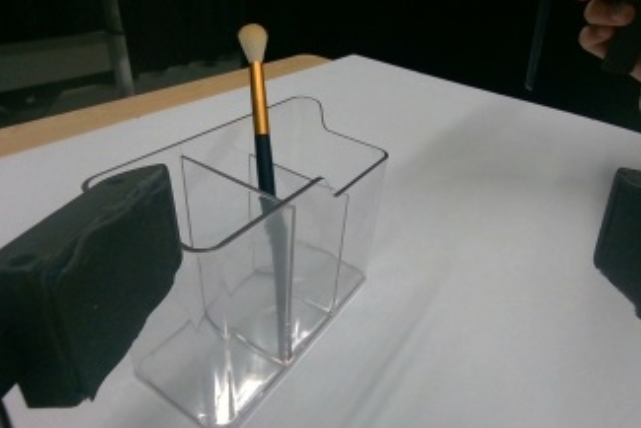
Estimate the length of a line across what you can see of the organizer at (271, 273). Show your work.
Physical span ≈ 11.7 cm
Opposite edges: (207, 130), (298, 357)
Apparent span = sqrt((298 - 207)^2 + (357 - 130)^2) = 245 px
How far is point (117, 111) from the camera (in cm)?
47.4
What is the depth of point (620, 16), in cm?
31.3
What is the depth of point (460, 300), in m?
0.262
